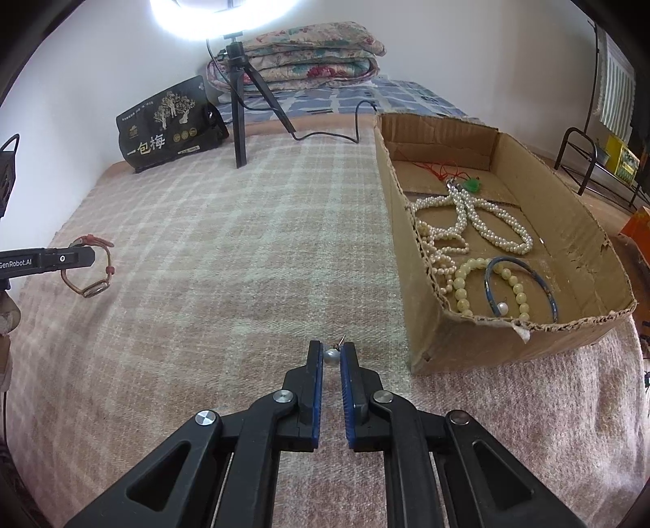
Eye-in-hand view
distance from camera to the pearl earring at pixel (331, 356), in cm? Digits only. 13.1
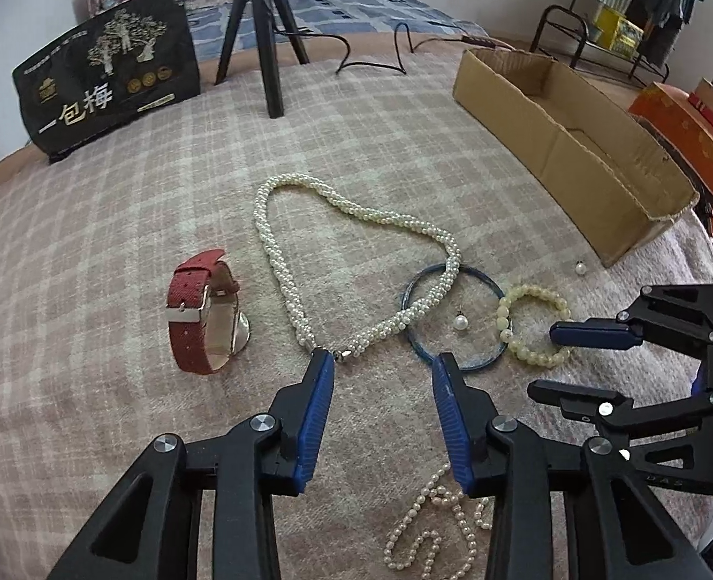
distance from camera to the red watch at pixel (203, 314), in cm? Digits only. 13.3
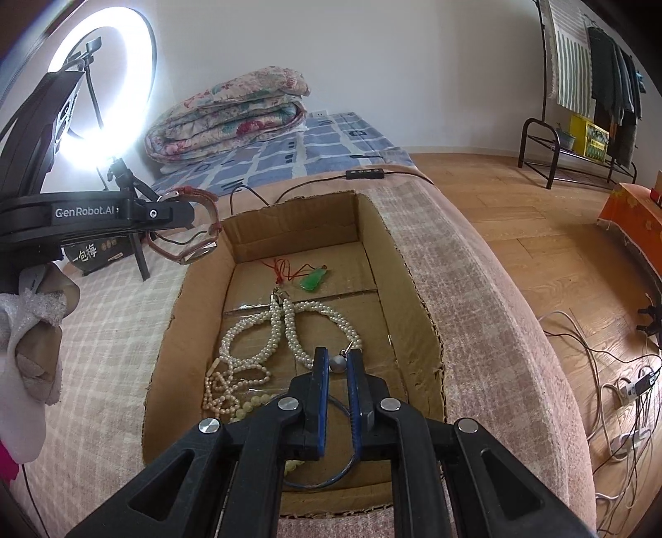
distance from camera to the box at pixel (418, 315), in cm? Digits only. 14.9
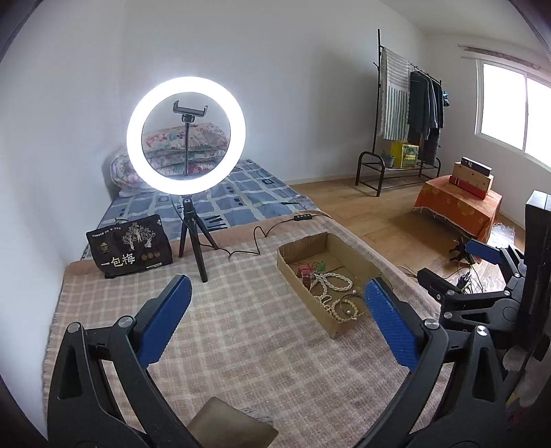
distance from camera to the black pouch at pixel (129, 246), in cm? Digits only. 47.0
